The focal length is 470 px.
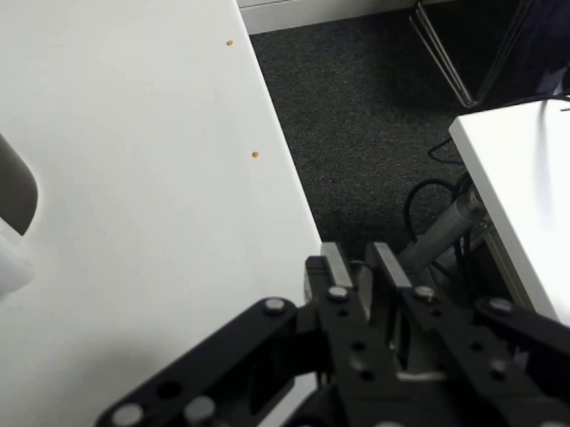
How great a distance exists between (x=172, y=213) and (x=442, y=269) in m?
0.722

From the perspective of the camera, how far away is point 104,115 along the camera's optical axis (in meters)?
0.314

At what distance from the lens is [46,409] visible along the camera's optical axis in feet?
0.764

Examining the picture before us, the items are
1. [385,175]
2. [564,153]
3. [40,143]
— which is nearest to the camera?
[40,143]

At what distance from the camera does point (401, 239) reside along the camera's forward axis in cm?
125.3

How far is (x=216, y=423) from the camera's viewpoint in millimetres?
84

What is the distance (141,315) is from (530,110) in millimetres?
493

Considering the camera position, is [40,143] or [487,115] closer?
[40,143]

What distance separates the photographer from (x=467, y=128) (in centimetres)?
52.7

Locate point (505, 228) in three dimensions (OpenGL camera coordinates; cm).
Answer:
(23.1, -1.5, -49.2)

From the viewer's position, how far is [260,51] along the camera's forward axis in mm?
1481

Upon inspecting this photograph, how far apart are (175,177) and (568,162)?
0.441 metres

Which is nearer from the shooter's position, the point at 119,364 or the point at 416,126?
the point at 119,364

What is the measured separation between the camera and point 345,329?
0.347ft

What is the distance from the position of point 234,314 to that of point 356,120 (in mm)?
1212

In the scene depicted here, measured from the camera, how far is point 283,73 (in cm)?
145.1

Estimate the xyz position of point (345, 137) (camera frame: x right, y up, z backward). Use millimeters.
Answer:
(175, 224, -1370)

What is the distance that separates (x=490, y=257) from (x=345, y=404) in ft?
2.784

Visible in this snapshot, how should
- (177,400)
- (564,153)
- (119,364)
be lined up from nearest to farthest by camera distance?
(177,400)
(119,364)
(564,153)

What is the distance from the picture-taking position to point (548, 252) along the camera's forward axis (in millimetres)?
473

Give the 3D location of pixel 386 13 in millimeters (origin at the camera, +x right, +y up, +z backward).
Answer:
(340, 673, -1589)

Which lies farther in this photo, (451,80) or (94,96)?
(451,80)

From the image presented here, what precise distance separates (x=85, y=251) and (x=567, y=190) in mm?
481
